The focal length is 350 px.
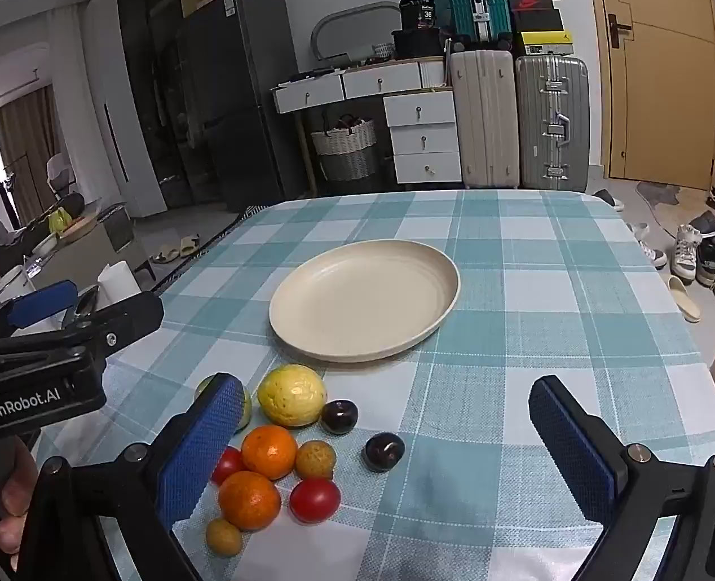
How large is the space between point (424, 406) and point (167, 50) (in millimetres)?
2773

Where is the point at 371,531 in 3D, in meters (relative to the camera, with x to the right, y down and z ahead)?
(0.005, 0.148, 0.175)

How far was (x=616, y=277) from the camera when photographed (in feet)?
1.017

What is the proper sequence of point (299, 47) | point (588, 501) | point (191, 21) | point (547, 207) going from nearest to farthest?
1. point (588, 501)
2. point (547, 207)
3. point (191, 21)
4. point (299, 47)

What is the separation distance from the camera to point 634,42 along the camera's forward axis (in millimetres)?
1098

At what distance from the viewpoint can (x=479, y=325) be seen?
0.306m

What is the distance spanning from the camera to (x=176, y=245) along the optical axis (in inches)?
77.69

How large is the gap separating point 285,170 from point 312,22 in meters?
1.042

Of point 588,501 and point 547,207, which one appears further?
point 547,207

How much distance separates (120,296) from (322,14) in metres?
2.107

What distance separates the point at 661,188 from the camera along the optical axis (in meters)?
1.442

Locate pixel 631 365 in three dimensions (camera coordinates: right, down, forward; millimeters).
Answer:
(226, 65, 217)

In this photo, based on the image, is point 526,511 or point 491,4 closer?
point 526,511

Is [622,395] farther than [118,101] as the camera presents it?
No

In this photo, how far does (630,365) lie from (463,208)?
36.9cm

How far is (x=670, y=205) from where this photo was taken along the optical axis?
4.145ft

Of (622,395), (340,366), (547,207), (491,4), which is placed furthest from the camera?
(491,4)

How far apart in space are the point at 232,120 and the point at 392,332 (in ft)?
6.693

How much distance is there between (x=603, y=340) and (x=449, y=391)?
0.489ft

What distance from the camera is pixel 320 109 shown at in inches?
78.50

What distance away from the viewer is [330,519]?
186mm

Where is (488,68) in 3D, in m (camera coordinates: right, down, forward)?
(0.565, -0.999, 1.240)

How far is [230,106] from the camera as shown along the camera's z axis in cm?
179.6
